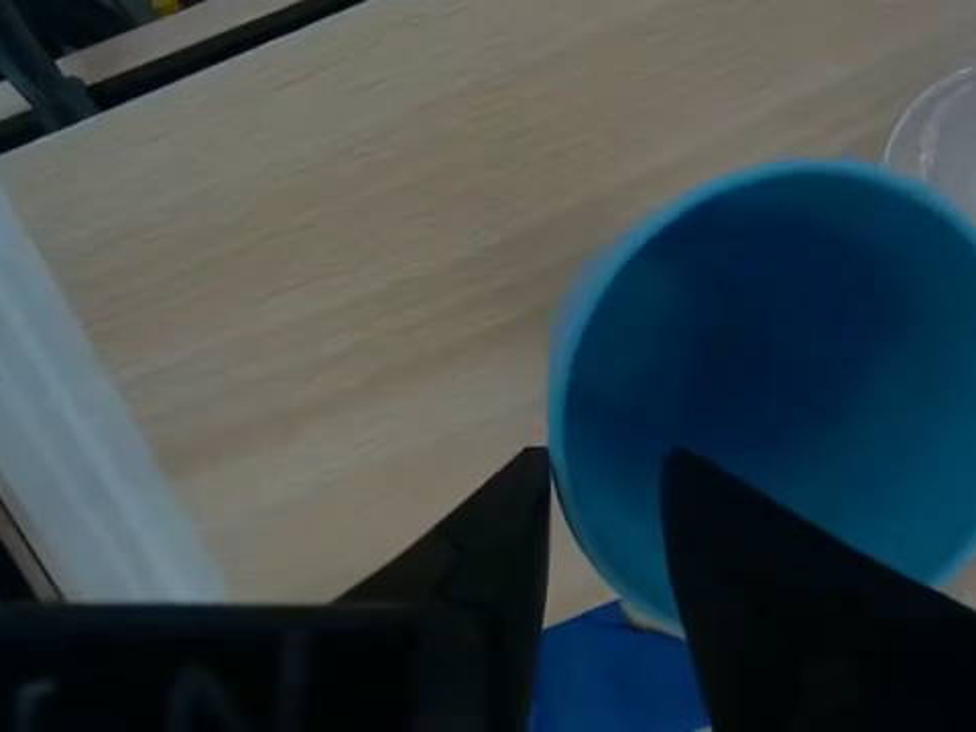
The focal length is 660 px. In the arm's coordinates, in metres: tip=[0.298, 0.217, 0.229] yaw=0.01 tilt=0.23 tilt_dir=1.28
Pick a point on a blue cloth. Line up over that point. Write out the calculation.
Blue cloth: pixel (615, 678)
Where the gripper would land: (566, 395)
Error right in the image ~ 0.041 m
Error up in the image ~ -0.191 m
Image right, in the arm's axes = (cos(yaw), sin(yaw)) = (cos(0.01), sin(0.01)) = (1.000, 0.010)
Image up, in the arm's axes = (-sin(yaw), cos(yaw)) = (-0.010, 1.000)
Move = error right * image right + error up * image up = 0.041 * (1.000, 0.010) + (-0.191) * (-0.010, 1.000) = (0.043, -0.191) m
Target = tip + move = (0.298, 0.217) + (0.043, -0.191) = (0.341, 0.026) m
Distance to move = sqrt(0.043**2 + (-0.191)**2) = 0.196 m
Lined up already (within 0.02 m)? 0.196 >= 0.02, so no
